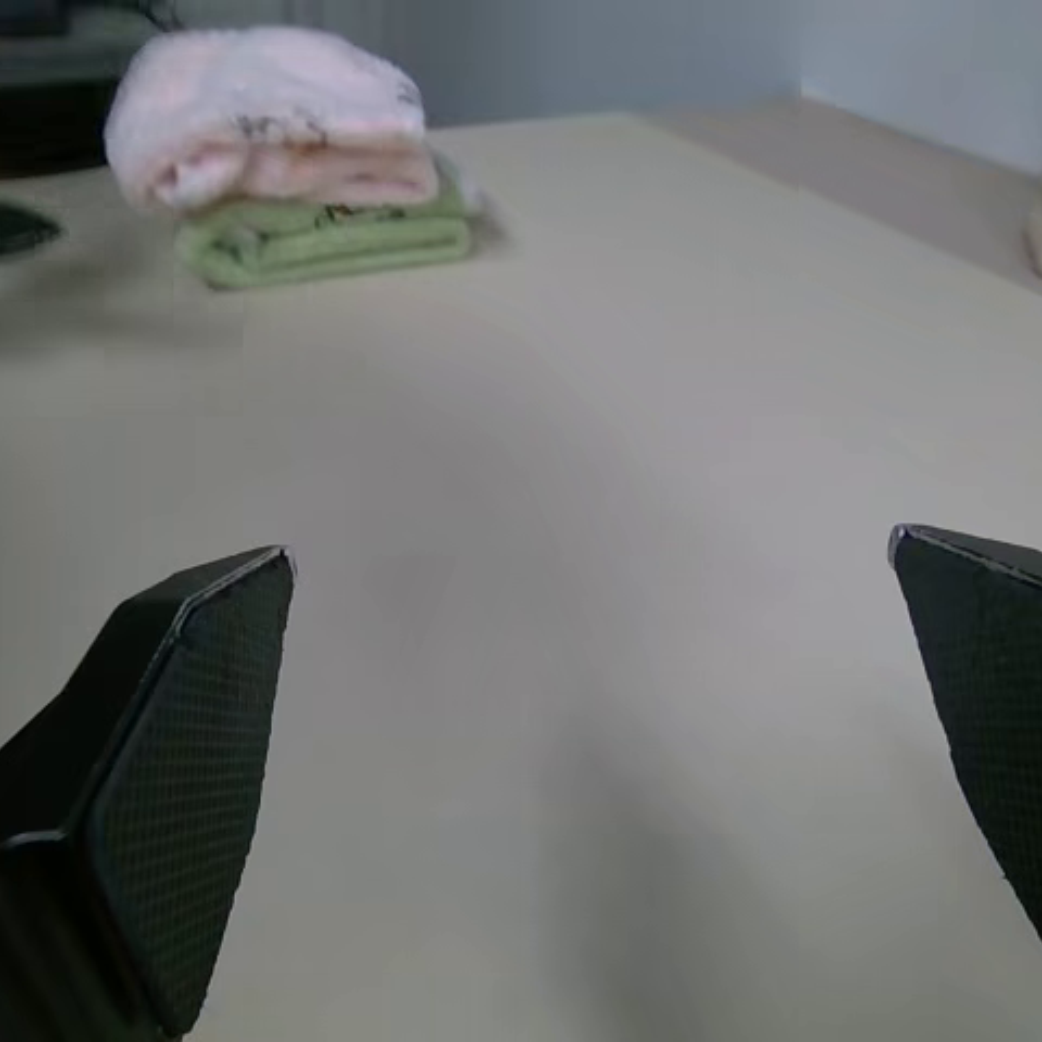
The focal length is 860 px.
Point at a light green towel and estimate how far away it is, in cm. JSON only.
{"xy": [244, 244], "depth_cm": 44.7}
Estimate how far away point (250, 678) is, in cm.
8.6
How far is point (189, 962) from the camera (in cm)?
6.8
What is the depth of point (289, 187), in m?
0.44
